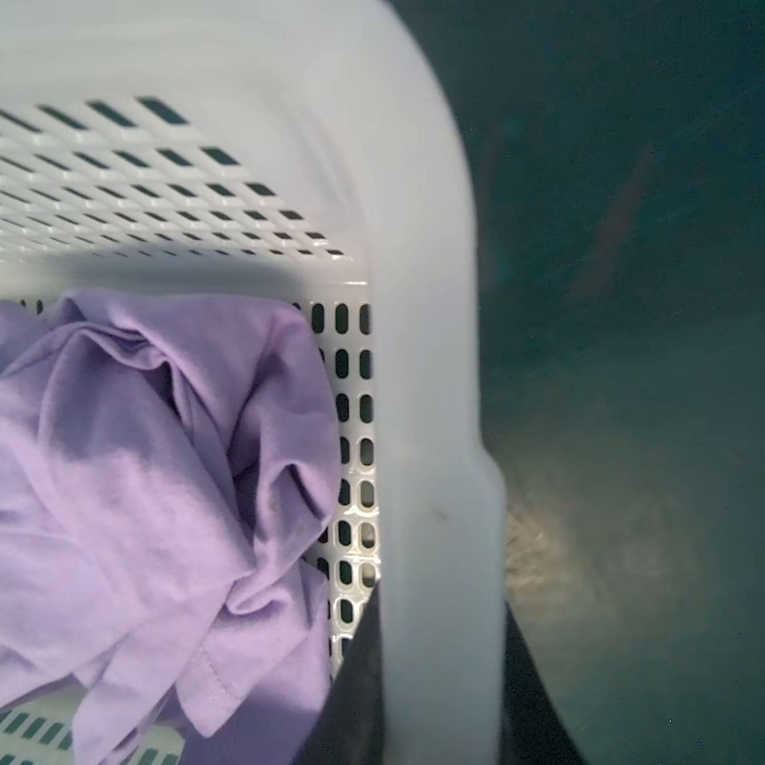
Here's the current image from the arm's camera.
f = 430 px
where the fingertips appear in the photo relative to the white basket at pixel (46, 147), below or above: below
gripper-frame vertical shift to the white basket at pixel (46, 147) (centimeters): up 8.4
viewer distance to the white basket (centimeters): 8.4
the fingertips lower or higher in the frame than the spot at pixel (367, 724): higher
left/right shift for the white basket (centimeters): left 7.3
